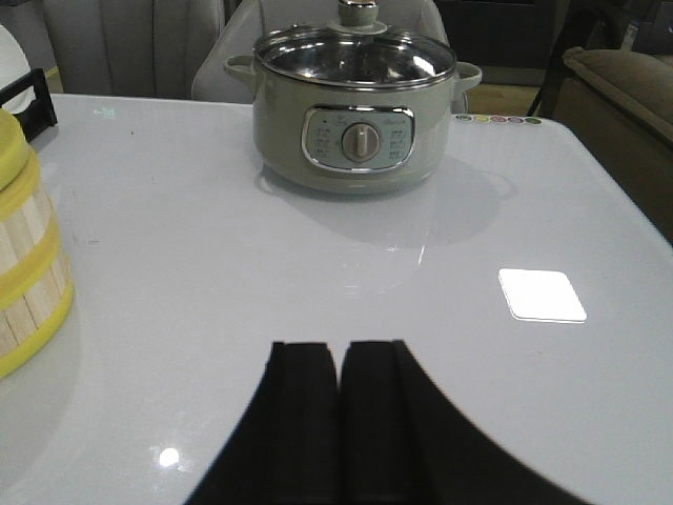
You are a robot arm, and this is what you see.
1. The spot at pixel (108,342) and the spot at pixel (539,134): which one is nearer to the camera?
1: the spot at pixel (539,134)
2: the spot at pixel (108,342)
2
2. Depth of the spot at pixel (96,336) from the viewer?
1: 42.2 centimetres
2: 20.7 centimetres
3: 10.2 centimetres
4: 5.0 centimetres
1
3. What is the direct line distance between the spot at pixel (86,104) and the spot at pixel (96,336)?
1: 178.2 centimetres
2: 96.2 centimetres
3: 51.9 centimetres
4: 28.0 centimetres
3
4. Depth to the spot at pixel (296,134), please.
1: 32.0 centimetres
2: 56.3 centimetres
2
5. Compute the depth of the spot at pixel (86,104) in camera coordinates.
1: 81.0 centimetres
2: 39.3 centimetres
1
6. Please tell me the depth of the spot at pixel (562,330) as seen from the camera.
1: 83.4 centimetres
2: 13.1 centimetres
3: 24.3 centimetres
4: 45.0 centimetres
4
